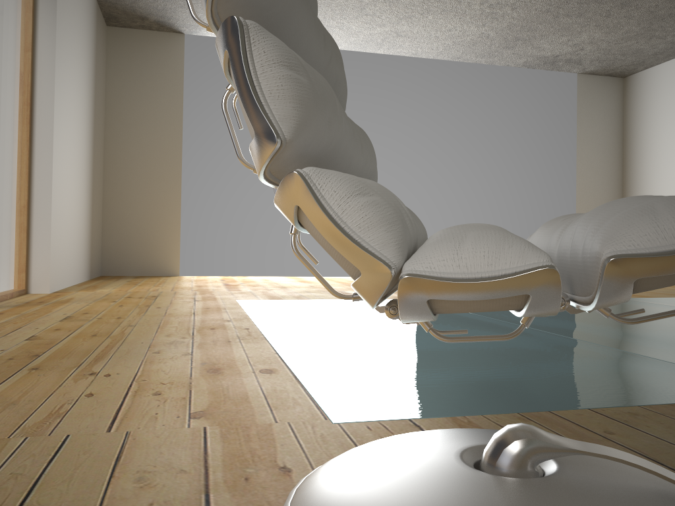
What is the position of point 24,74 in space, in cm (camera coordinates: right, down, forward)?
(-190, -98, 354)

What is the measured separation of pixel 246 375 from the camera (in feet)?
4.76

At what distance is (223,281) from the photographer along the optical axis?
511 cm

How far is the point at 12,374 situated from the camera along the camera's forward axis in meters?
1.42

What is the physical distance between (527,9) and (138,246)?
4.25 meters

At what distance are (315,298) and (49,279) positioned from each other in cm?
166

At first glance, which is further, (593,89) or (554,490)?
(593,89)

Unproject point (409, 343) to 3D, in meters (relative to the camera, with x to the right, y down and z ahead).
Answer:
(0.24, 0.36, 1.97)

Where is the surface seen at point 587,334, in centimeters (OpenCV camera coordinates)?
(97, 38, 225)

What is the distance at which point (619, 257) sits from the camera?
428 millimetres

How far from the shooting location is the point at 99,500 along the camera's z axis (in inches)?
28.8

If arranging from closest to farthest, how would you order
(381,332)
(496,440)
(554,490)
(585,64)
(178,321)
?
(554,490)
(496,440)
(381,332)
(178,321)
(585,64)

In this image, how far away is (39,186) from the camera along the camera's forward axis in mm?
3638

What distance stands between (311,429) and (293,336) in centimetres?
106

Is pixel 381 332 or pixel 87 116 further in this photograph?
pixel 87 116

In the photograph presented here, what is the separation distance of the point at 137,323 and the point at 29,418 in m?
1.30

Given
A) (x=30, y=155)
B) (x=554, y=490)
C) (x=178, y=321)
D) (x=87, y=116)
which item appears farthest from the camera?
(x=87, y=116)

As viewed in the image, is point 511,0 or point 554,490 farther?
point 511,0

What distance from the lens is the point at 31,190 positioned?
3.63 m

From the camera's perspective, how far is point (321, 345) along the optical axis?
74.8 inches

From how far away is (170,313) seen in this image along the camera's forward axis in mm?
2693

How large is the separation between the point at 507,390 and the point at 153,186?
16.6 feet

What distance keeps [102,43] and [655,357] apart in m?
5.35
